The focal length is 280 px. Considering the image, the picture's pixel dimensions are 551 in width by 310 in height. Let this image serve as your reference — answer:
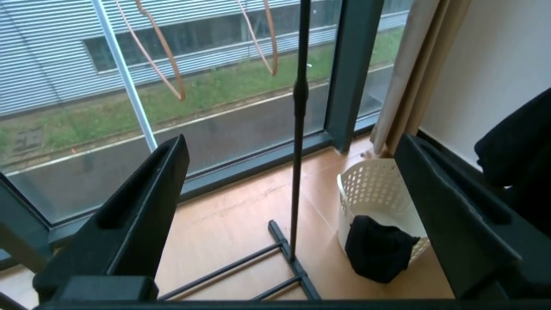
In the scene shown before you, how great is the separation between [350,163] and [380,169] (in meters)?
0.338

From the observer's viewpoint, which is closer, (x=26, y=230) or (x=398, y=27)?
(x=26, y=230)

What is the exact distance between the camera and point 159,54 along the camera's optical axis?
3.115ft

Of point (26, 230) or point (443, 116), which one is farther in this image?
point (443, 116)

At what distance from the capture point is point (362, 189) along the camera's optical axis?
47.18 inches

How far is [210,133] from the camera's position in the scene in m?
1.224

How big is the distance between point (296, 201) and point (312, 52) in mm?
711

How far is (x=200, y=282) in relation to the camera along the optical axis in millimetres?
1044

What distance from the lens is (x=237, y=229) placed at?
1.203m

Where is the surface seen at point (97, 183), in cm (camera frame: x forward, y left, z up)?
(111.8, 70.4, -11.7)

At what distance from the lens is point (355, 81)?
4.108 feet

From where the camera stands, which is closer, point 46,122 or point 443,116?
point 46,122

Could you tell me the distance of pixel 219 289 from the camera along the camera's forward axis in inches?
40.97

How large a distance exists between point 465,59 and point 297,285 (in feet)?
3.911

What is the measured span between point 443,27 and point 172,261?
1427 mm

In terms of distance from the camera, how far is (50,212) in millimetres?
1087

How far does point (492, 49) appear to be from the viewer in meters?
1.137

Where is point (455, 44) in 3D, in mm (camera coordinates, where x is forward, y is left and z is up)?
(1245, -798, 488)

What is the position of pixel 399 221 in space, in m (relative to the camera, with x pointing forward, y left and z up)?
(1.199, -0.529, -0.285)

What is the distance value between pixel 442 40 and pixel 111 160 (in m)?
1.409

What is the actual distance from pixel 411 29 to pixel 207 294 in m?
1.296
